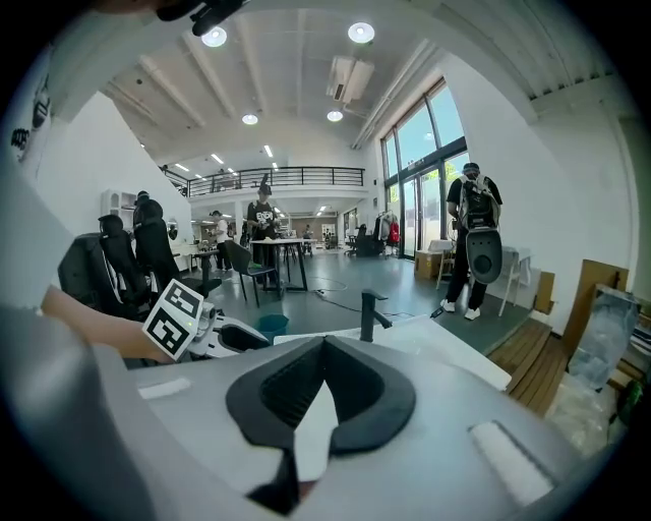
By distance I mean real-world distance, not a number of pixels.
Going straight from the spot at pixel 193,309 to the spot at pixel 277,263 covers 1.9 metres.
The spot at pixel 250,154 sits 5.3 metres from the camera.
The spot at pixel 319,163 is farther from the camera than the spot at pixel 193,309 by 5.2 metres.
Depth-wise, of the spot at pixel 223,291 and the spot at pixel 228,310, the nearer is the spot at pixel 228,310.
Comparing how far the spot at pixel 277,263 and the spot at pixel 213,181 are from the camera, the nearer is the spot at pixel 277,263.
